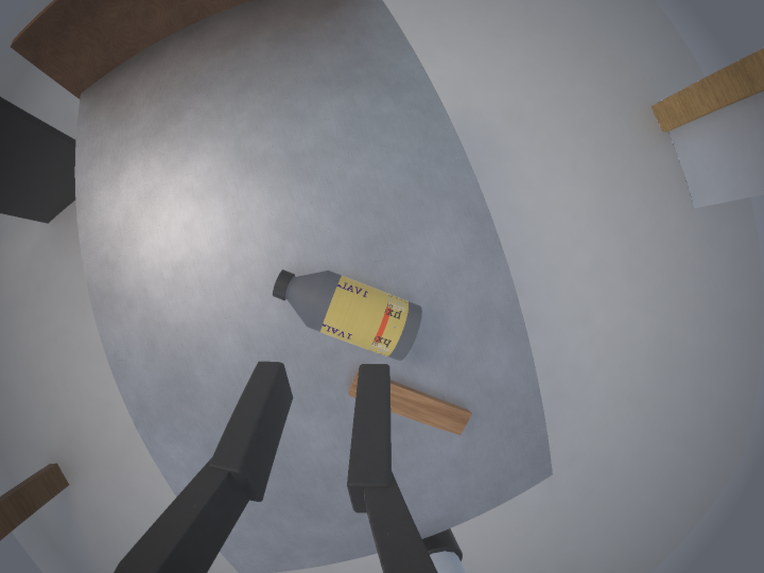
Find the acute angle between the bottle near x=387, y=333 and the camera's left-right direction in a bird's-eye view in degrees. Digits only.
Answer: 21
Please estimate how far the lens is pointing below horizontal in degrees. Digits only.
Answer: 83
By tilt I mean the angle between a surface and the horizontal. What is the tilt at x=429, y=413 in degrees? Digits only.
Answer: 0
